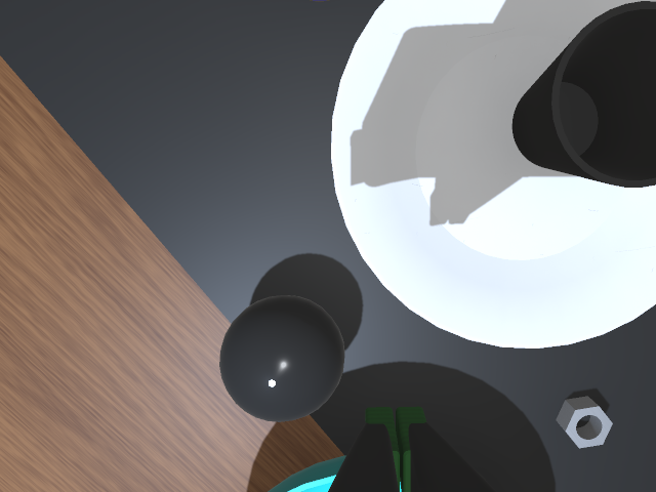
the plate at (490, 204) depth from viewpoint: 25.3 cm
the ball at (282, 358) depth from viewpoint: 21.1 cm
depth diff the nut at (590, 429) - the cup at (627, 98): 5.1 cm
